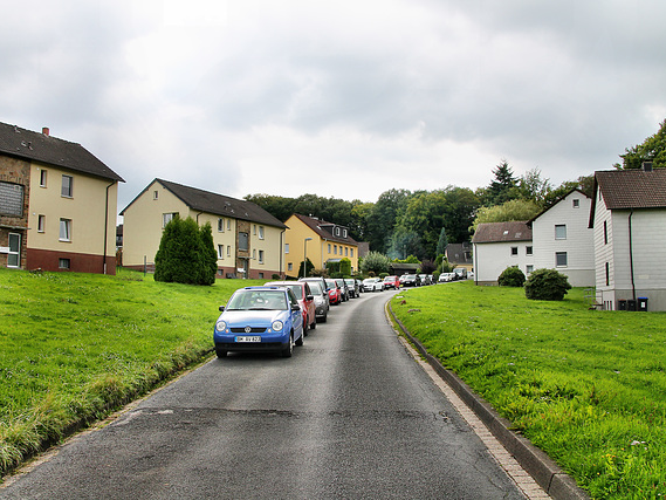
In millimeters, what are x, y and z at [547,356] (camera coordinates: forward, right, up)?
(10106, 3828, -1907)

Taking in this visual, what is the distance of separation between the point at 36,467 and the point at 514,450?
4.60m

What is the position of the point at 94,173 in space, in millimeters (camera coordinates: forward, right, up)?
(35822, -15505, 4935)

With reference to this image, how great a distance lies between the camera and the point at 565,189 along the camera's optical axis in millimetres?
63018

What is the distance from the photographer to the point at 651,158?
153 ft

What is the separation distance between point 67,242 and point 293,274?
37.2 m

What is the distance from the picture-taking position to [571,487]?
432 centimetres

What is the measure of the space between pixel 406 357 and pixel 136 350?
5829 millimetres

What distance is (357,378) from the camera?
977 cm

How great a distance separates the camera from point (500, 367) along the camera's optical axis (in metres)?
8.99

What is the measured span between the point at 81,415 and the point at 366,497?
3.85 m

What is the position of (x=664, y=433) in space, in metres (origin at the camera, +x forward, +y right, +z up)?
(5.19, 3.02, -1.68)

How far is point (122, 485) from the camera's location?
462 centimetres

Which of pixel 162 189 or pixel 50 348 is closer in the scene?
pixel 50 348

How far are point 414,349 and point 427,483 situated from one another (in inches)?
382

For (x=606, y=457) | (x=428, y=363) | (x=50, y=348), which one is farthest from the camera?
(x=428, y=363)

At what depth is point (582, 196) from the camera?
157ft

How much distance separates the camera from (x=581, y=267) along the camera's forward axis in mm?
47869

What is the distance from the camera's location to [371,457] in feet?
17.8

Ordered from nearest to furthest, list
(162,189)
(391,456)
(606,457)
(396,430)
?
1. (606,457)
2. (391,456)
3. (396,430)
4. (162,189)

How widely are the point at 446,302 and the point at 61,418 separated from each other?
26.1 m

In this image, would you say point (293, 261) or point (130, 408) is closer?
point (130, 408)

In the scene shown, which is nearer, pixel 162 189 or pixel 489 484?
pixel 489 484
